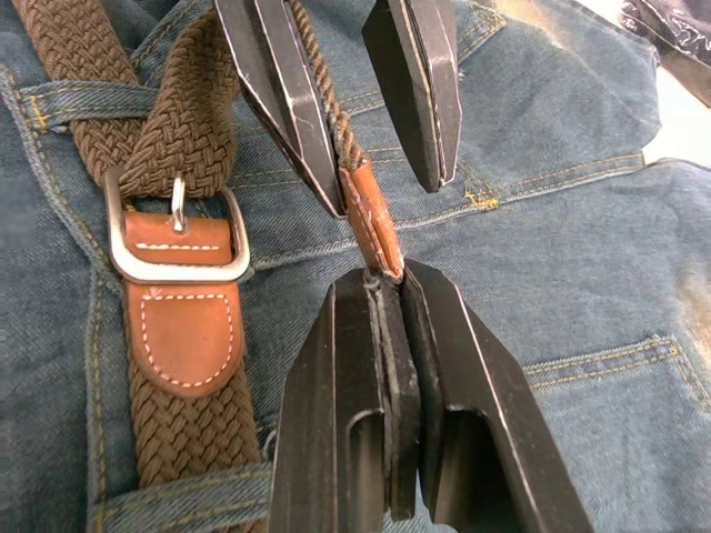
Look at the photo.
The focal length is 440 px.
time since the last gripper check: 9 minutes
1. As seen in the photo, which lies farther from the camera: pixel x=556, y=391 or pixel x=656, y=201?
pixel x=656, y=201
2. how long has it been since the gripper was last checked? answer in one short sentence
it's been 9 minutes since the last gripper check.
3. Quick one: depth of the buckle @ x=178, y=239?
13 centimetres
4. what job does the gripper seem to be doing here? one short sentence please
it seems to be handling the belt on a pair of jeans, gripping it by its tip.
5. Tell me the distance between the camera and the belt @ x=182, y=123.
13 centimetres
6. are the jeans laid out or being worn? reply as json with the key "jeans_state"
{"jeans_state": "laid out"}
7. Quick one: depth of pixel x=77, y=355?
11 centimetres
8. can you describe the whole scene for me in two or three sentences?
a pair of faded blue jeans is laid out with a brown braided belt running through the loops. the belt has a silver buckle and tan leather parts with white stitching. black gripper fingers come in from the top and bottom, and the belt's leather tip is at the lower ones.
